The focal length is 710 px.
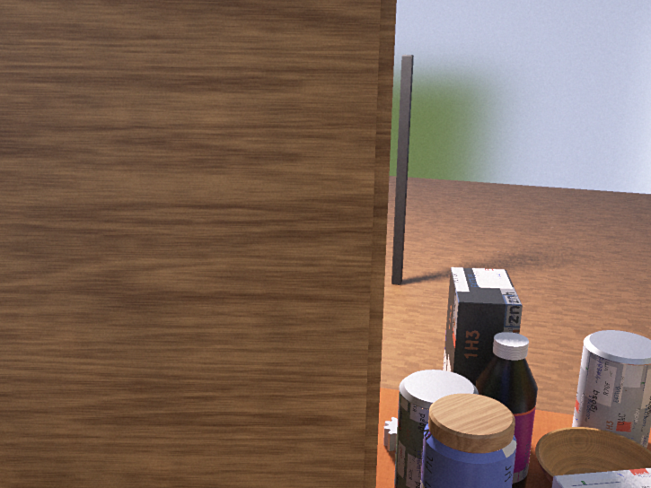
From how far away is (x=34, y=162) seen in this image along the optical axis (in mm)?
320

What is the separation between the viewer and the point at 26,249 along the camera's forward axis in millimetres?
332

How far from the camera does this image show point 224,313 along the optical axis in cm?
34.3

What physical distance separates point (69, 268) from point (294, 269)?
10.6cm

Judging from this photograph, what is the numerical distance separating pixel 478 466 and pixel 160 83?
0.34 m

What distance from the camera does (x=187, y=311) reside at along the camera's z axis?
0.34m

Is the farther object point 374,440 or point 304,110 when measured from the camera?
point 374,440

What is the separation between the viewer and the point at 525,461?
644 mm

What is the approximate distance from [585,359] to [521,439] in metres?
0.13

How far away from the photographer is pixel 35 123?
0.32m

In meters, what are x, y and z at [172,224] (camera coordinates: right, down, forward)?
(-0.071, -0.009, 0.329)

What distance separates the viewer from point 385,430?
719 millimetres

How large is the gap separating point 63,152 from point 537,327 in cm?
247.4

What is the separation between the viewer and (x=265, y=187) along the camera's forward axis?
1.064 feet

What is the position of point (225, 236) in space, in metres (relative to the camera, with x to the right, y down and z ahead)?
(-0.046, -0.004, 0.331)

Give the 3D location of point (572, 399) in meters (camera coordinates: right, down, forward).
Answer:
(0.733, 0.463, 2.104)

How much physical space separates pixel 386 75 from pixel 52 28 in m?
0.14

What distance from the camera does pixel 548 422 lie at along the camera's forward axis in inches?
30.30

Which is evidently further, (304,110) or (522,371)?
(522,371)

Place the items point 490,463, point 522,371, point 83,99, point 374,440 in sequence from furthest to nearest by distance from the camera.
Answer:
point 522,371 > point 490,463 > point 374,440 > point 83,99

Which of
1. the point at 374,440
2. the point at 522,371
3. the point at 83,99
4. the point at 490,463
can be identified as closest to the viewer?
the point at 83,99

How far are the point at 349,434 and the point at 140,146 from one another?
0.18 m
